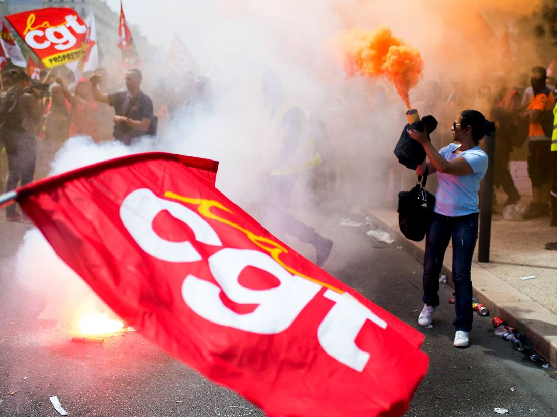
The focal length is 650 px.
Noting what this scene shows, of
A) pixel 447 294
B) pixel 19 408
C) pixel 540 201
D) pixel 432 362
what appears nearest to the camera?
pixel 19 408

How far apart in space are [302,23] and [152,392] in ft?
21.9

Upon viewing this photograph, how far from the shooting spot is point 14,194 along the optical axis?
173 cm

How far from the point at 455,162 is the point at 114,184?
116 inches

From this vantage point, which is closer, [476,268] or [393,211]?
[476,268]

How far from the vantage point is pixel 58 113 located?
10.9 m

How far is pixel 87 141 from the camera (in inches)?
220

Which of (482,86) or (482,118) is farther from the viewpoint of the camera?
(482,86)

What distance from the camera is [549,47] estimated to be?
12.8 meters

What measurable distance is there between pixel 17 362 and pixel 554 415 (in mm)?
3096

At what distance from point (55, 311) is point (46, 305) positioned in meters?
0.21

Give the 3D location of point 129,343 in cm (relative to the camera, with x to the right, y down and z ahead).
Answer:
(-100, 91, 432)

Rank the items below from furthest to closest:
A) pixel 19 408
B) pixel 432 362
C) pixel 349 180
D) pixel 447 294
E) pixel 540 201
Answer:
pixel 349 180 > pixel 540 201 > pixel 447 294 > pixel 432 362 > pixel 19 408

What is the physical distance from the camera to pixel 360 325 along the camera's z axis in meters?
1.96

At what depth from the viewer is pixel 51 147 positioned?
11095 millimetres

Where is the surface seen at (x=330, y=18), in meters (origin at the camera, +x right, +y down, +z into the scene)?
(0.72, -2.67, 9.06)

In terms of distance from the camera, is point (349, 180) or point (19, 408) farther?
point (349, 180)

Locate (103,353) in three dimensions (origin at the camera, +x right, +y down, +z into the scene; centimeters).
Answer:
(-113, 94, 414)

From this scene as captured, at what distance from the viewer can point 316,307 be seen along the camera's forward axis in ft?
6.42

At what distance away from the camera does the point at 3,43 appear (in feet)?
39.8

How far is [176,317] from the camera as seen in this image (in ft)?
5.92

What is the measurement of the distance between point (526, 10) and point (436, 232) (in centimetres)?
768

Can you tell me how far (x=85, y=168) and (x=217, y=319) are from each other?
62cm
